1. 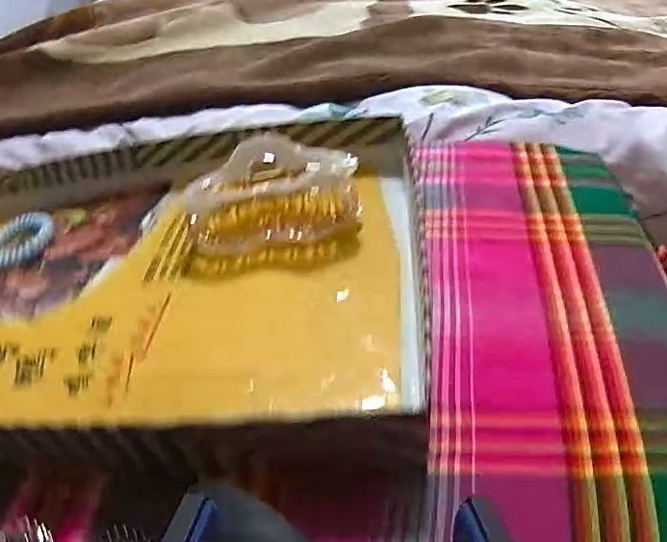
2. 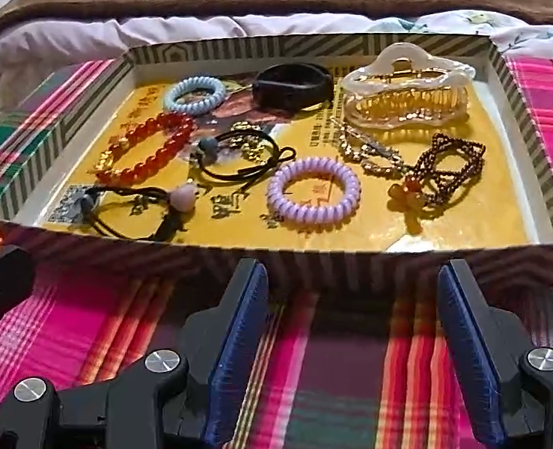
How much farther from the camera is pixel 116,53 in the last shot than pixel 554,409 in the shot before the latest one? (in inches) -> 17.2 inches
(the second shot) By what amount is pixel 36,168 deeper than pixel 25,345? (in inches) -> 2.7 inches
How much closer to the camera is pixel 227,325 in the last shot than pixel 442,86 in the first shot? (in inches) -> 20.6 inches
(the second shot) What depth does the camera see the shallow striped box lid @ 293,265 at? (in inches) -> 8.1 inches
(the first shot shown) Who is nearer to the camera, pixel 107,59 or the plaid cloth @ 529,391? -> the plaid cloth @ 529,391
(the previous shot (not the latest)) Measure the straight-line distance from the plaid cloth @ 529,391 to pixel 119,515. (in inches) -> 6.2 inches
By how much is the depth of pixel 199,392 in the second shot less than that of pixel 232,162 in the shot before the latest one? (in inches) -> 8.9 inches
